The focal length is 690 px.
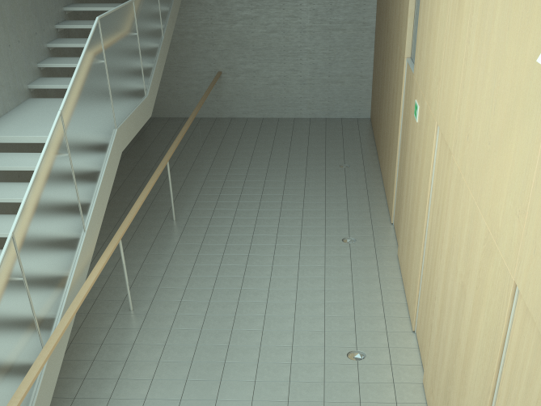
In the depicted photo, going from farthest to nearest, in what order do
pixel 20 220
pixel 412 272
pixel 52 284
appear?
1. pixel 412 272
2. pixel 52 284
3. pixel 20 220

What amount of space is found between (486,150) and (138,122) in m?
5.42

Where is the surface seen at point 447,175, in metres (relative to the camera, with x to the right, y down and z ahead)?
(1.41, -0.21, 5.80)

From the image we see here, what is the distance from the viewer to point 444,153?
6.04 m

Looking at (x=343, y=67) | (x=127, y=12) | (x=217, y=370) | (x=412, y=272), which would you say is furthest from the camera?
(x=343, y=67)

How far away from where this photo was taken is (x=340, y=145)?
537 inches

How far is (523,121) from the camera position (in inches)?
141

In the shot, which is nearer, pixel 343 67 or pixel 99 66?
pixel 99 66

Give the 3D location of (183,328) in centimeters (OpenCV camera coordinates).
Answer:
(-92, 126, 725)

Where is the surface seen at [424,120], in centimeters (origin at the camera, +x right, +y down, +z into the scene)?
(147, -74, 712)

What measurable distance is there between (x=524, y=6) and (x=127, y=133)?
5391 mm

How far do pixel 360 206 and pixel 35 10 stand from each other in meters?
4.94

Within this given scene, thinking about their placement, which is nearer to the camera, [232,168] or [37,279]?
[37,279]

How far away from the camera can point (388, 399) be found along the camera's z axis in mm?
5921

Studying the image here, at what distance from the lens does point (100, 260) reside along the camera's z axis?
6786 millimetres

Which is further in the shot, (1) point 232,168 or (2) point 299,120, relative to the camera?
(2) point 299,120

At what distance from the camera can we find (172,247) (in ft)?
30.6

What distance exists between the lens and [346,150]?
13292 mm

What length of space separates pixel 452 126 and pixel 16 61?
602 centimetres

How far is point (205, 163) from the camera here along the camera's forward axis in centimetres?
1270

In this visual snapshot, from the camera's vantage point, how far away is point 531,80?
11.6 feet

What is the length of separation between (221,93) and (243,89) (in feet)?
1.49

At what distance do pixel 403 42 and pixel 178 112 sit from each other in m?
7.12
